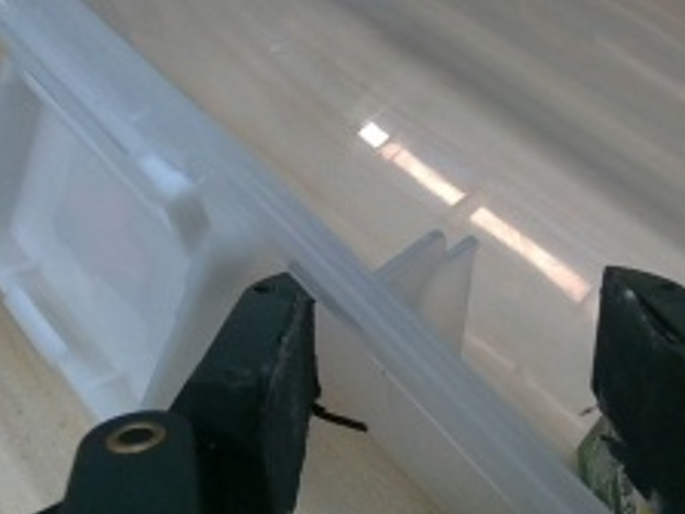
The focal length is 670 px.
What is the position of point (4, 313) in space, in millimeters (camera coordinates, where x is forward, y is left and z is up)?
(205, 99, -17)

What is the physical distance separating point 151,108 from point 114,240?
0.034m

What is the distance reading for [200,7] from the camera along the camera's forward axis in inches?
10.43

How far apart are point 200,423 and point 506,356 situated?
0.123 m

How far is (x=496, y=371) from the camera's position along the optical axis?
177mm

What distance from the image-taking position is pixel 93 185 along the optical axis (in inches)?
5.10

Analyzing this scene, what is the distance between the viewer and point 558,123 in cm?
21.8

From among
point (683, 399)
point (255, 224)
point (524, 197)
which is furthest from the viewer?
point (524, 197)

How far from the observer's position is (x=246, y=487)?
73mm

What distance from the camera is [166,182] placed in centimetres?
9.5

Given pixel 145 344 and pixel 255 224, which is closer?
pixel 255 224

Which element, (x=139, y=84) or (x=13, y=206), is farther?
(x=13, y=206)

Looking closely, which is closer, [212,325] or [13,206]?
[212,325]

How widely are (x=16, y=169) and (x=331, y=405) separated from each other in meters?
0.093

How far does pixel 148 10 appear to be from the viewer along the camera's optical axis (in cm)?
26.7

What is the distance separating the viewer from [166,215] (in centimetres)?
9.6

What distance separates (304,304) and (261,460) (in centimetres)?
2.5

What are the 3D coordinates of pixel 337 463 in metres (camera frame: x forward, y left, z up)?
(0.170, 0.001, -0.053)

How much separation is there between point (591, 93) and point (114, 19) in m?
0.181

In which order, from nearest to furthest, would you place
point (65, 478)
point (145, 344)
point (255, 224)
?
point (255, 224) → point (145, 344) → point (65, 478)

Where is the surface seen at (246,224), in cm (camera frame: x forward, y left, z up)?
(9.6, 1.3, 0.4)

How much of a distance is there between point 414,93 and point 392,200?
0.046 meters

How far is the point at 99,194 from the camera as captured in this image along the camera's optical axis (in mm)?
128
